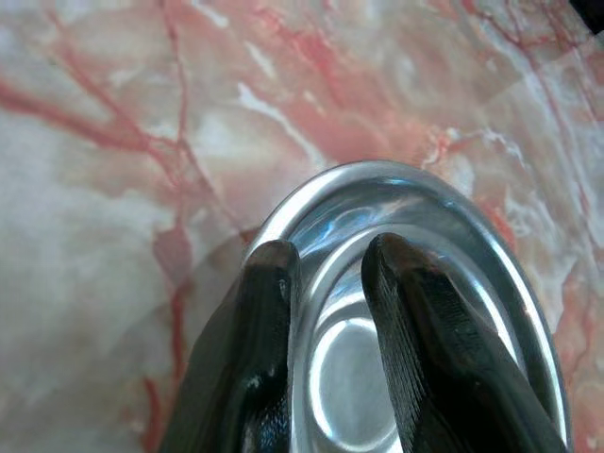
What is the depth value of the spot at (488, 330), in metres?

0.064 metres

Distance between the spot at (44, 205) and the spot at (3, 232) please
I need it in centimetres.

1.4 centimetres

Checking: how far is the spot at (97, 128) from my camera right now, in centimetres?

14.4 centimetres

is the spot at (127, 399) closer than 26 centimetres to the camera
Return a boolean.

True

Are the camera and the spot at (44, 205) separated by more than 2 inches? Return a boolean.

True

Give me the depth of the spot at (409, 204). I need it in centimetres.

16.2 centimetres

